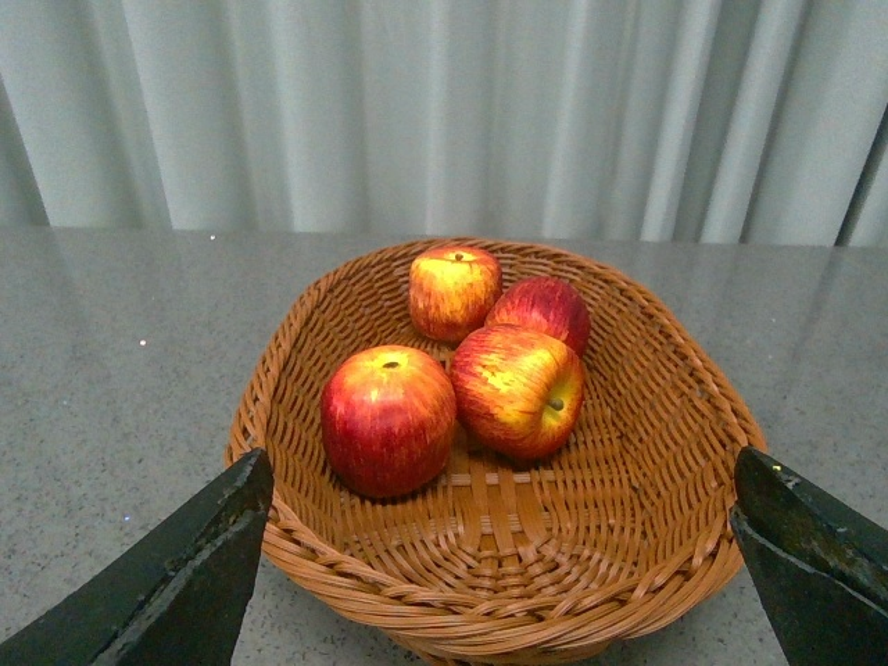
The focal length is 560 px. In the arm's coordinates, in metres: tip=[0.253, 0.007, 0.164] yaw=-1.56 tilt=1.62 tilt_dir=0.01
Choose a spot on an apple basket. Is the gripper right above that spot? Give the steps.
Apple basket: at (694, 404)
Where the gripper would land: below the picture
Offset right in the picture ≈ 0.118 m
Offset up in the picture ≈ 0.148 m
Picture right, in the arm's axes = (cos(yaw), sin(yaw)) = (cos(-1.56), sin(-1.56)) = (0.011, -1.000)
Picture up, in the arm's axes = (-sin(yaw), cos(yaw)) = (1.000, 0.011)
Move = offset right * picture right + offset up * picture up = 0.118 * (0.011, -1.000) + 0.148 * (1.000, 0.011) = (0.149, -0.116) m
Target = tip + move = (0.253, 0.007) + (0.149, -0.116) = (0.402, -0.109) m
Distance to move = sqrt(0.149^2 + (-0.116)^2) = 0.189 m
Lined up (within 0.02 m)? 0.189 >= 0.02, so no
